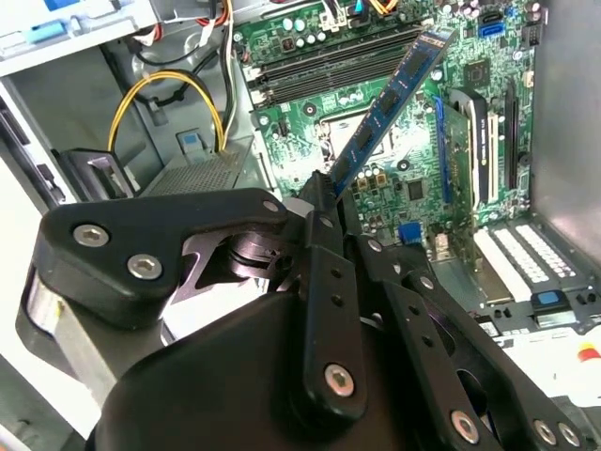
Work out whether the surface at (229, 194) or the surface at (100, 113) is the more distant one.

The surface at (100, 113) lies farther out.

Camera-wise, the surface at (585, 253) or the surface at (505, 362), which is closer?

That's the surface at (505, 362).

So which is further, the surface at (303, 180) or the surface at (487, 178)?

Farther: the surface at (303, 180)

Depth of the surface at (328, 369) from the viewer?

Close to 2.6 inches.

